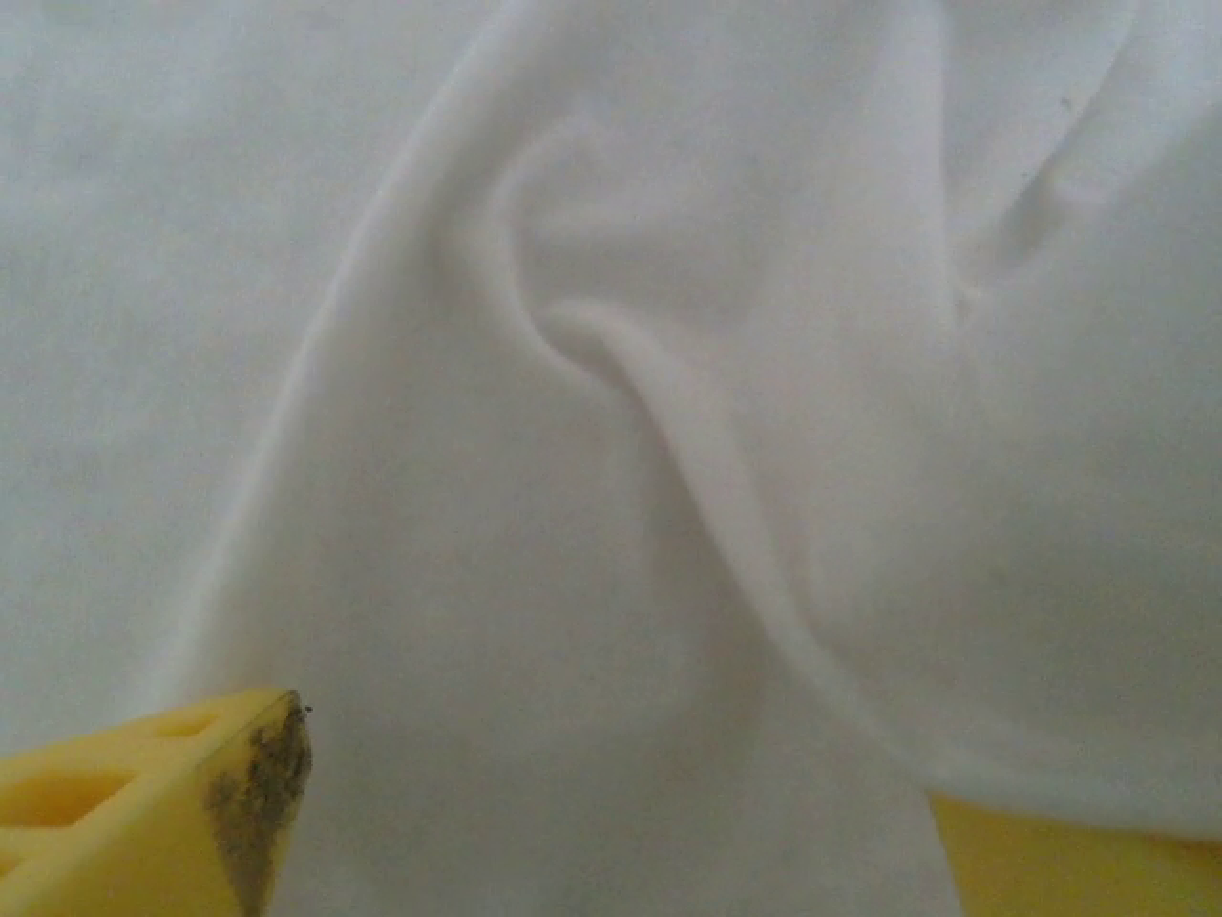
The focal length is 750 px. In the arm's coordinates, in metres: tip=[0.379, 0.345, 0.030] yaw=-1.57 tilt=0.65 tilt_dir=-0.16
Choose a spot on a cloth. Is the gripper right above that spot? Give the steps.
Cloth: at (732, 478)
Going straight down, the gripper lands at: (611, 717)
Gap right in the image ≈ 0.018 m
Gap up in the image ≈ 0.033 m
Image right, in the arm's axes = (cos(yaw), sin(yaw)) = (cos(-1.57), sin(-1.57)) = (0.001, -1.000)
Image up, in the arm's axes = (-sin(yaw), cos(yaw)) = (1.000, 0.001)
Move = gap right × image right + gap up × image up = 0.018 × (0.001, -1.000) + 0.033 × (1.000, 0.001) = (0.033, -0.018) m
Goal = tip + move = (0.379, 0.345) + (0.033, -0.018) = (0.412, 0.327) m
Distance to move = √(0.033² + (-0.018)²) = 0.038 m
Lined up (within 0.02 m)? 0.038 ≥ 0.02, so no
